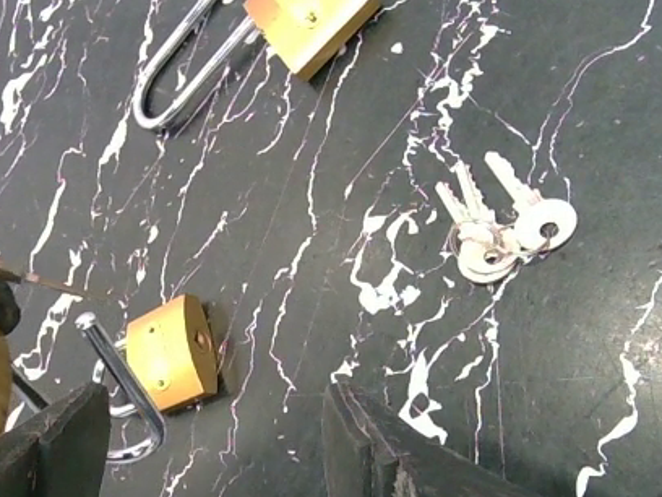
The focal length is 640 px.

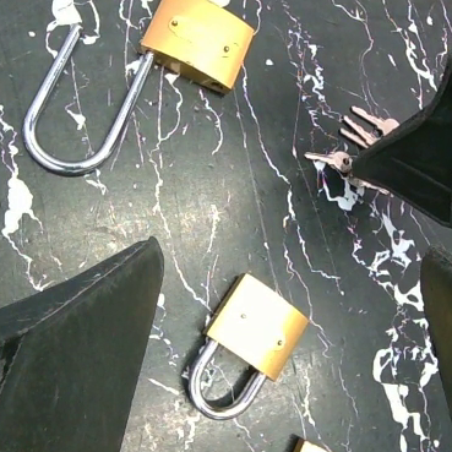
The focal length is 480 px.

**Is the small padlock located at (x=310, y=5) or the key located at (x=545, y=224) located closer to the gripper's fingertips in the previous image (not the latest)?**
The key.

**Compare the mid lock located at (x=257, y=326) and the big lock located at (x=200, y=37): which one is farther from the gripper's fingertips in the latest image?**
The big lock.

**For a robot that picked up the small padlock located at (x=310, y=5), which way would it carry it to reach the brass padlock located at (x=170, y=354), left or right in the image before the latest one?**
Left.

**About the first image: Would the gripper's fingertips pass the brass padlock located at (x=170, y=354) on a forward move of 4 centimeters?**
No.

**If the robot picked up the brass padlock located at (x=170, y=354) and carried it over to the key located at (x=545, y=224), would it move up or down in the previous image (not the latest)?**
Up.

